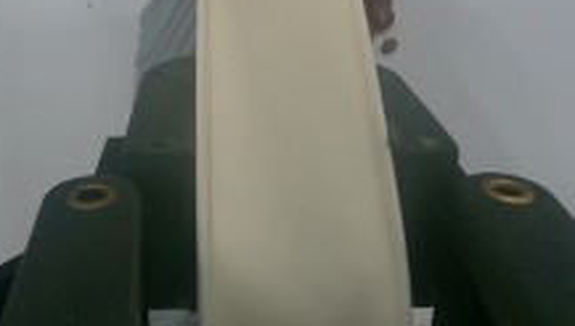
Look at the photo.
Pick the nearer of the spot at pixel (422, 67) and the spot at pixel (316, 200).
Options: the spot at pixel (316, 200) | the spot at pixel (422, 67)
the spot at pixel (316, 200)
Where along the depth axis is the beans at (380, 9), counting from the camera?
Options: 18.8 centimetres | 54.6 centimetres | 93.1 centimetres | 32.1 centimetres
18.8 centimetres
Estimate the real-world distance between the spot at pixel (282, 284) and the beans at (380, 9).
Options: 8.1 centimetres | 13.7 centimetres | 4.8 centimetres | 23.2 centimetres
13.7 centimetres
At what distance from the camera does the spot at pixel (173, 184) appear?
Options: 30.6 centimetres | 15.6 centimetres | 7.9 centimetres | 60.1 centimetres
7.9 centimetres
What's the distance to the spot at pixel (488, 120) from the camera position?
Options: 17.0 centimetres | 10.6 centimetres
17.0 centimetres
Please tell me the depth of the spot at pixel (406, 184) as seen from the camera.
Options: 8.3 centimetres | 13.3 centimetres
8.3 centimetres
